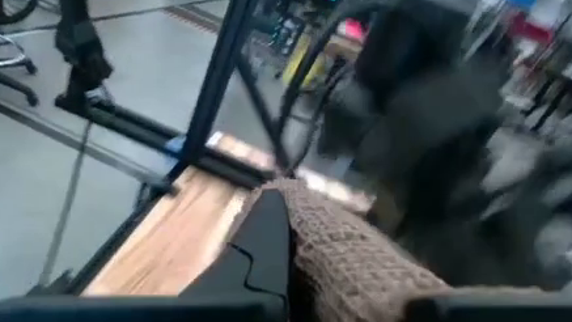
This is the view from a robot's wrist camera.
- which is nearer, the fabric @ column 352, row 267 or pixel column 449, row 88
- The fabric @ column 352, row 267
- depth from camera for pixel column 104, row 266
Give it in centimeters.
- ~49.0 cm
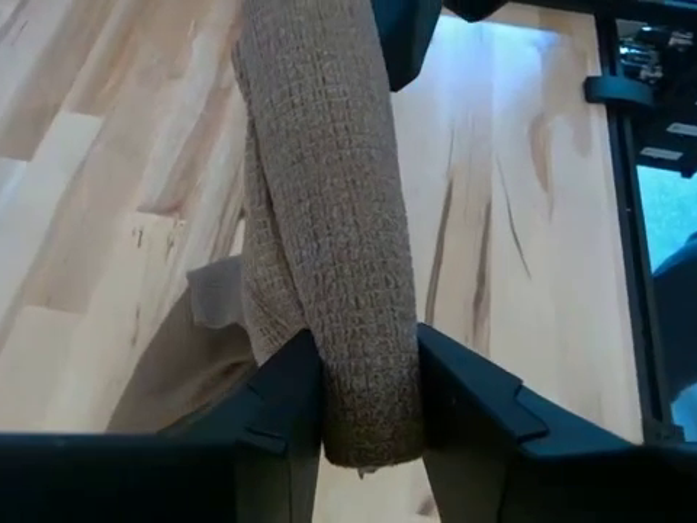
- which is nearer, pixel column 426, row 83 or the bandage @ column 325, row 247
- The bandage @ column 325, row 247
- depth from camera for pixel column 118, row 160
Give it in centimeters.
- ~36.2 cm
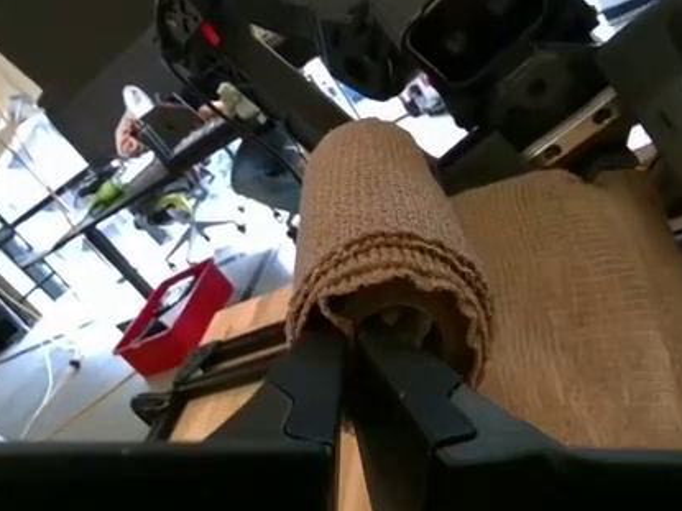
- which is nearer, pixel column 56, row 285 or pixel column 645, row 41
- Pixel column 645, row 41
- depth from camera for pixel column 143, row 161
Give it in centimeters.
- ~237.6 cm
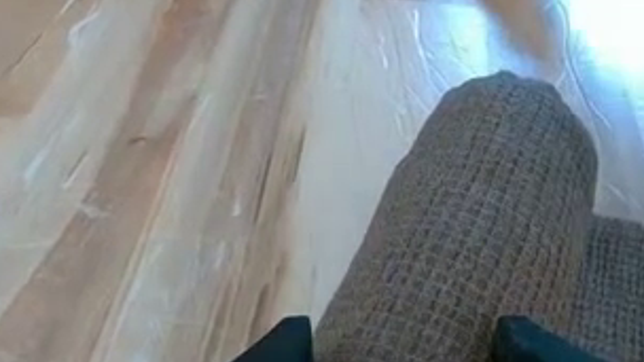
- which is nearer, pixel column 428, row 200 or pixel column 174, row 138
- Pixel column 428, row 200
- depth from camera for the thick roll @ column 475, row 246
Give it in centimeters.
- ~12.0 cm
